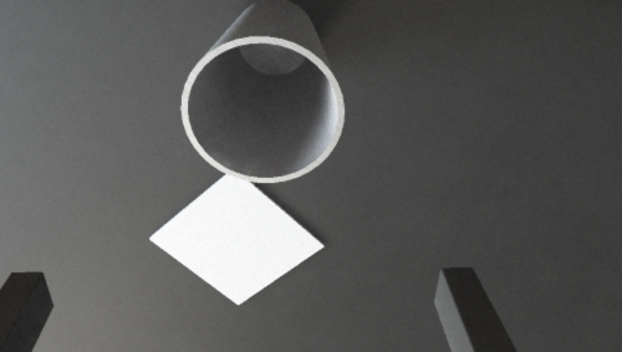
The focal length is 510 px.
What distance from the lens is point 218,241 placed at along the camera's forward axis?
421 millimetres

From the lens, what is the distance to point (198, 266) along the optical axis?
436 millimetres

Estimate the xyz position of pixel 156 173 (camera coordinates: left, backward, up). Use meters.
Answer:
(0.120, -0.387, 0.002)

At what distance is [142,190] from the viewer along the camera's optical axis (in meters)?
0.40

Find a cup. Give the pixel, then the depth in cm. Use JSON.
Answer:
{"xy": [264, 97], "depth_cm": 31.5}

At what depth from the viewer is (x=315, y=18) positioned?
32.2 cm

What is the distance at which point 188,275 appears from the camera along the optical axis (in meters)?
0.45

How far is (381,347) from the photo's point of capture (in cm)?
49.7

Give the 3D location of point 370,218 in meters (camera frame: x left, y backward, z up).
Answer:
(-0.046, -0.412, -0.033)

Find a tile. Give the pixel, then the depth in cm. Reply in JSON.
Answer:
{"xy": [236, 238], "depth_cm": 41.9}

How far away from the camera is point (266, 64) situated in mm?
335

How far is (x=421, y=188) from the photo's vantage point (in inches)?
15.62
